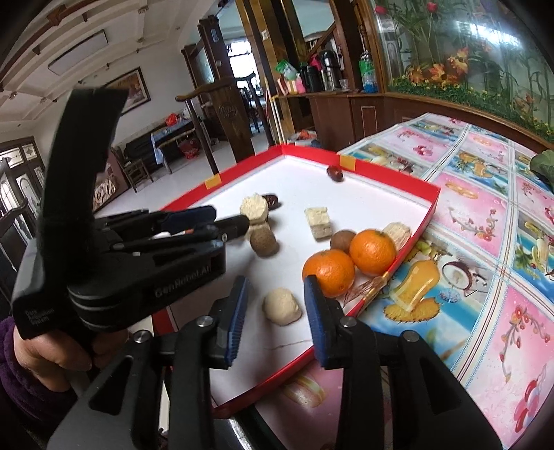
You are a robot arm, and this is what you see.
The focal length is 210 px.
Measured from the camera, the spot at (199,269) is 9 cm away.
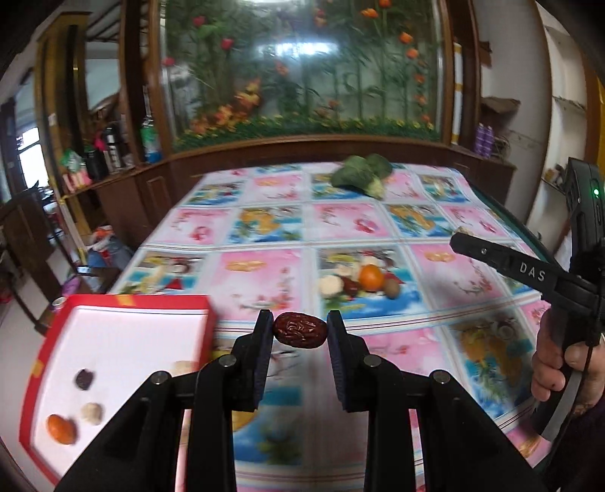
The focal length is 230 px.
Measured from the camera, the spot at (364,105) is 114 cm away.
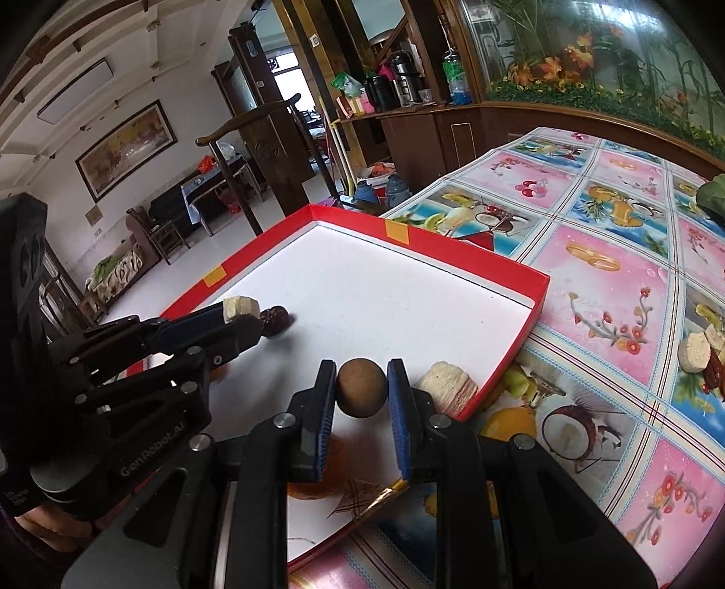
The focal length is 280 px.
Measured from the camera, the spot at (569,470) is 8 cm away.
